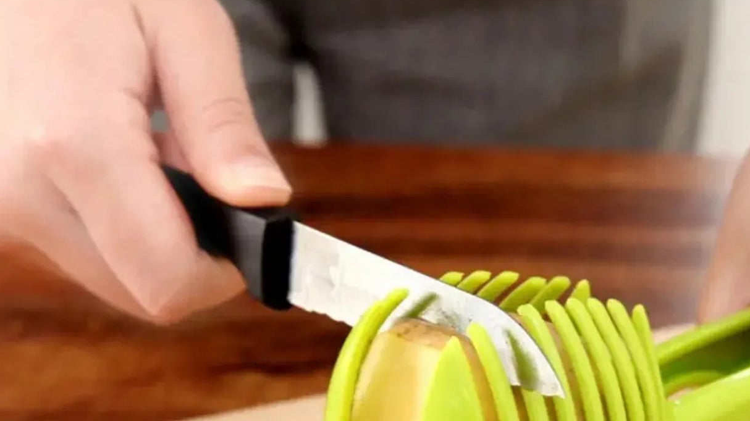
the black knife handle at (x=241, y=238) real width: 19 millimeters
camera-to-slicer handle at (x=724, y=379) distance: 479 millimeters
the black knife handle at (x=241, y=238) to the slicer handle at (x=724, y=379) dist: 137 millimeters
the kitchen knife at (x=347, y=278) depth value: 468 millimeters
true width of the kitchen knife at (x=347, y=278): 20 millimeters
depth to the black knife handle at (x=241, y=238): 491 millimeters
